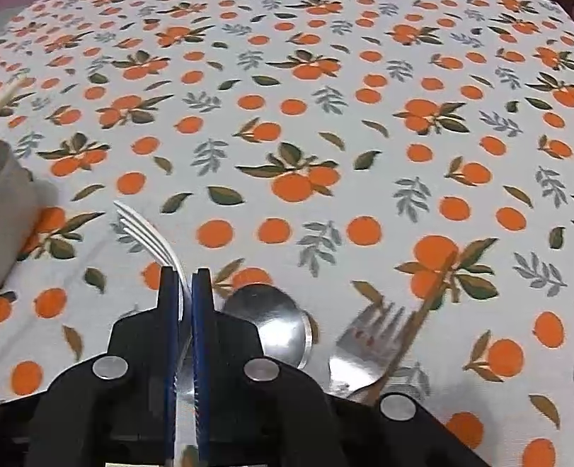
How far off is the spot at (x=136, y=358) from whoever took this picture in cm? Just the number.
8
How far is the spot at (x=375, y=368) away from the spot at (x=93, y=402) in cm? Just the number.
16
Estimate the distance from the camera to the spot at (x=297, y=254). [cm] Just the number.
24
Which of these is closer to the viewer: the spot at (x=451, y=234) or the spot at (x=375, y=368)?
spot at (x=375, y=368)
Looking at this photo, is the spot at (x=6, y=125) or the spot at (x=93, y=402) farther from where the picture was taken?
spot at (x=6, y=125)
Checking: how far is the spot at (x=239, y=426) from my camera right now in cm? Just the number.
7
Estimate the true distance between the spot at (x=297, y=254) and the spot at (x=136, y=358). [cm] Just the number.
17
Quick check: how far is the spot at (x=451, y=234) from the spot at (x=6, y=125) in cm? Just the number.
39
